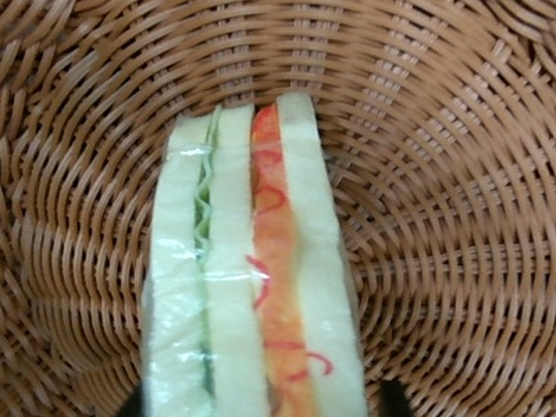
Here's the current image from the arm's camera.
Q1. Less than 30 cm from the camera: is that where pixel (268, 193) is?
A) Yes
B) No
A1. A

Q2. I wonder if pixel (15, 171) is further away from the camera than pixel (10, 0).
A) Yes
B) No
A2. A

Q3. i need the depth for pixel (452, 121)
A) 9 cm
B) 4 cm
C) 18 cm
A3. C

Q4. Ranking pixel (211, 173) and pixel (495, 234) by distance from the camera, which comes out farther?
A) pixel (211, 173)
B) pixel (495, 234)
A4. B

Q5. Quick one: depth of pixel (388, 124)?
A) 18 cm
B) 5 cm
C) 9 cm
D) 35 cm
A5. A

